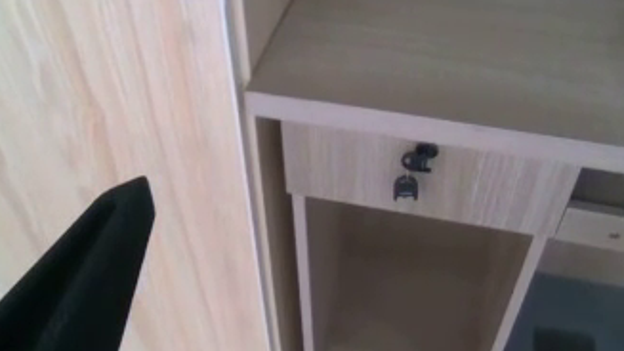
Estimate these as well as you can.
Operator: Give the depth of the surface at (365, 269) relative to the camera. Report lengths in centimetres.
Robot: Somewhere near 101.5 centimetres.
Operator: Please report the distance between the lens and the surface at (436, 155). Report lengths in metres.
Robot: 0.551 metres, roughly.
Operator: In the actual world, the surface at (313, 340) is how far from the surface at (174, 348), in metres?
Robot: approx 0.207 metres
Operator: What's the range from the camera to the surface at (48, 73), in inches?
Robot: The depth is 23.4 inches.
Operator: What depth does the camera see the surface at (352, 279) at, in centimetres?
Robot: It's 100.2 centimetres away.
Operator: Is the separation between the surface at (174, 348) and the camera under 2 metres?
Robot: yes
